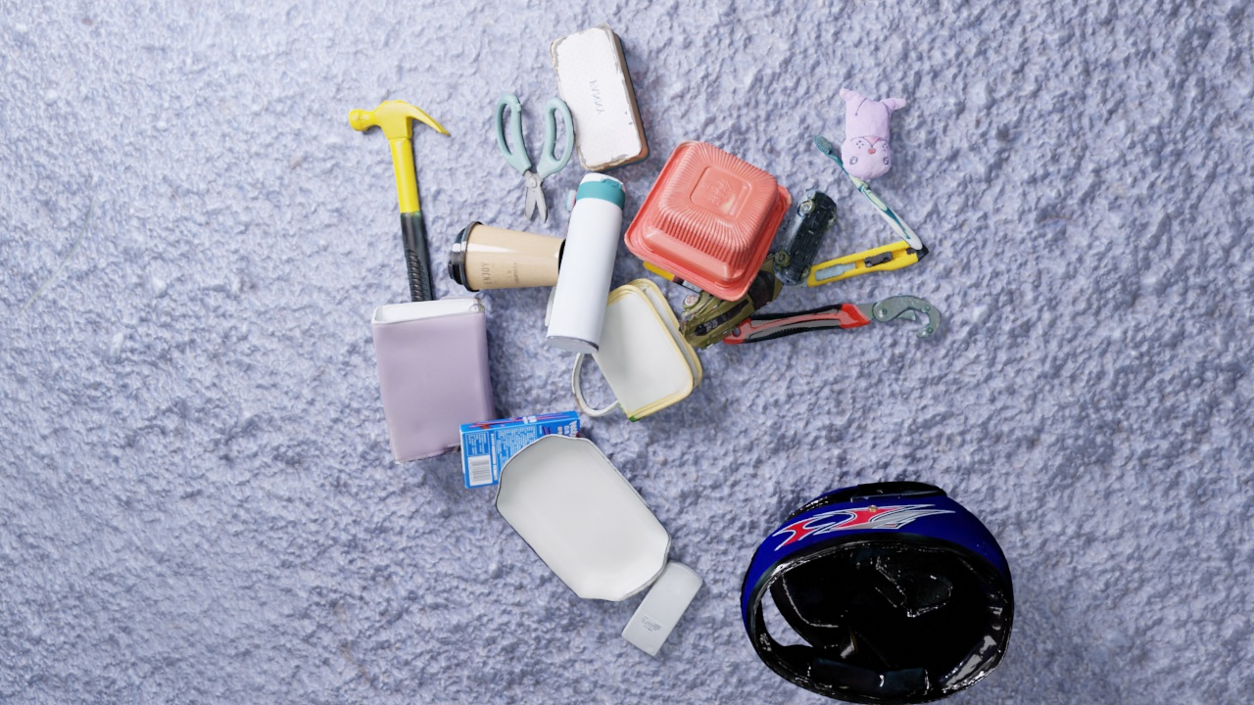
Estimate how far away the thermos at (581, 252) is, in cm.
112.3
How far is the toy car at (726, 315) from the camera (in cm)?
112.6
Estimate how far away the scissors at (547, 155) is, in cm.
116.0
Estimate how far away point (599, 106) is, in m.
1.098
